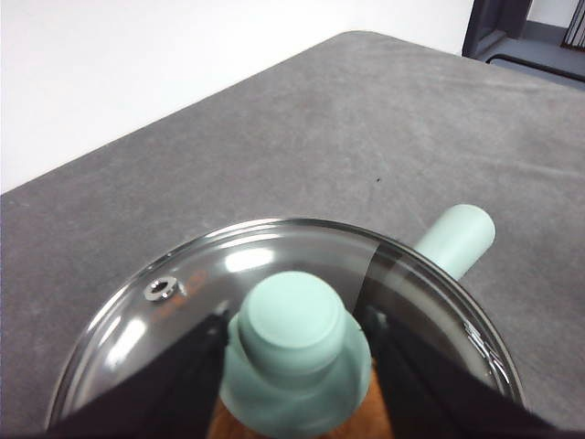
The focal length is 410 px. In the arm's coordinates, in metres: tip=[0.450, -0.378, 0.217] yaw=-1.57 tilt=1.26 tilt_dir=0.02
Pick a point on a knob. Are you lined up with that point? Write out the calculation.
Knob: at (294, 351)
Where the gripper would land, going straight down: (302, 319)
Error right in the image ≈ -0.002 m
Error up in the image ≈ -0.015 m
Image right, in the arm's axes = (cos(yaw), sin(yaw)) = (cos(-1.57), sin(-1.57)) = (0.001, -1.000)
Image up, in the arm's axes = (-sin(yaw), cos(yaw)) = (1.000, 0.001)
Move = error right × image right + error up × image up = -0.002 × (0.001, -1.000) + (-0.015) × (1.000, 0.001) = (-0.015, 0.002) m
Target = tip + move = (0.450, -0.378) + (-0.015, 0.002) = (0.435, -0.376) m
Length of the move = √((-0.015)² + 0.002²) = 0.015 m
Lined up (within 0.02 m)? 0.015 < 0.02, so yes
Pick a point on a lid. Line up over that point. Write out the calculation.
Lid: at (183, 302)
Where the gripper would land, going straight down: (302, 319)
Error right in the image ≈ -0.052 m
Error up in the image ≈ 0.037 m
Image right, in the arm's axes = (cos(yaw), sin(yaw)) = (cos(-1.57), sin(-1.57)) = (0.001, -1.000)
Image up, in the arm's axes = (-sin(yaw), cos(yaw)) = (1.000, 0.001)
Move = error right × image right + error up × image up = -0.052 × (0.001, -1.000) + 0.037 × (1.000, 0.001) = (0.037, 0.052) m
Target = tip + move = (0.450, -0.378) + (0.037, 0.052) = (0.487, -0.326) m
Length of the move = √(0.037² + 0.052²) = 0.064 m
Lined up to begin with (within 0.02 m)? 0.064 ≥ 0.02, so no
